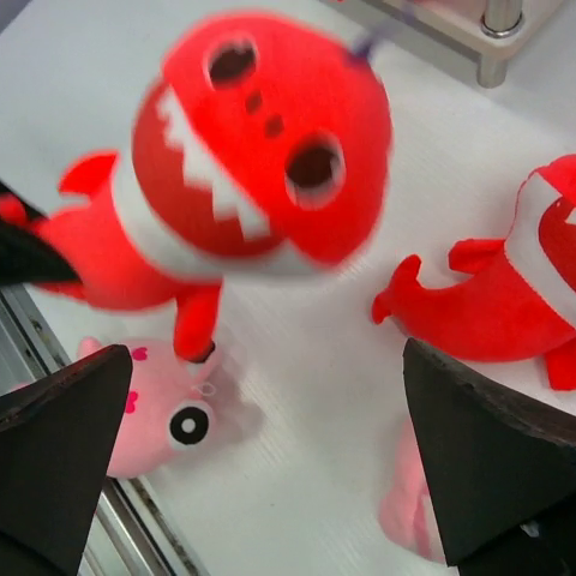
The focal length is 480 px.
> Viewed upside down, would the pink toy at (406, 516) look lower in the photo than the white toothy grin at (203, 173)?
No.
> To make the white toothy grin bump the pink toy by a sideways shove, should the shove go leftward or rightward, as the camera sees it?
Rightward.
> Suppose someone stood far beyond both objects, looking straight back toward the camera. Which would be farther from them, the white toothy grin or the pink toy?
The white toothy grin.
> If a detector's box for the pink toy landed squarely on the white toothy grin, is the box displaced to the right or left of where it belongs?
Left.
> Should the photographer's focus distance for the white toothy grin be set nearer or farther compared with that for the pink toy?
Nearer.
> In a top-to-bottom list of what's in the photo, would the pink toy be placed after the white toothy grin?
Yes.
